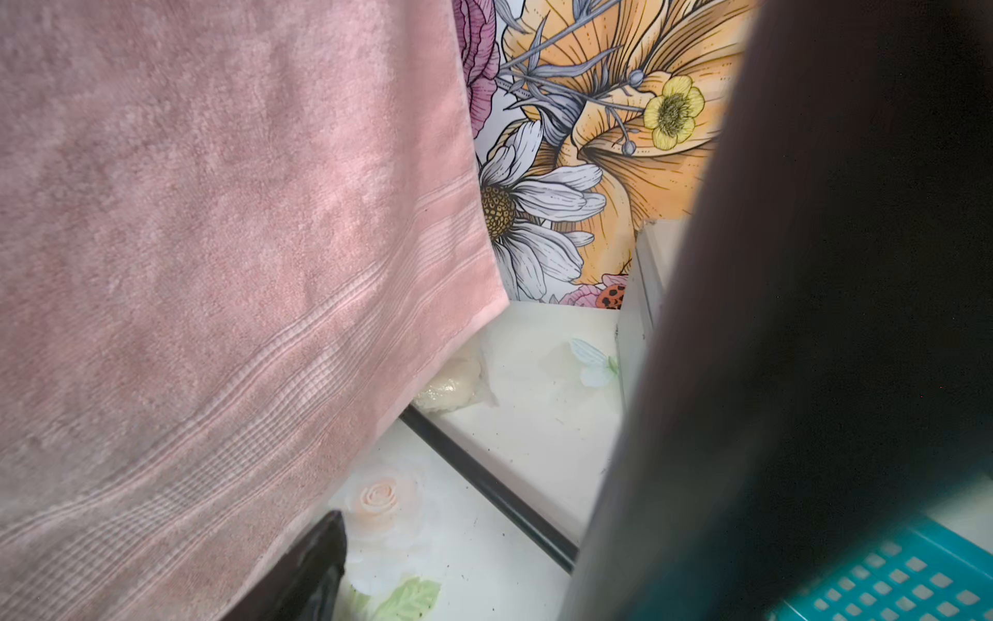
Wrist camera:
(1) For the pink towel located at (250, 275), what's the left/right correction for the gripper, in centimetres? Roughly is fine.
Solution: Left by 12 centimetres
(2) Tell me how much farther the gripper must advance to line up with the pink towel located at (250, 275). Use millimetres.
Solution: Around 98 millimetres
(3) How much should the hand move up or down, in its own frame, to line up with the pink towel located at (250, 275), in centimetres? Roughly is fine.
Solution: Up by 3 centimetres
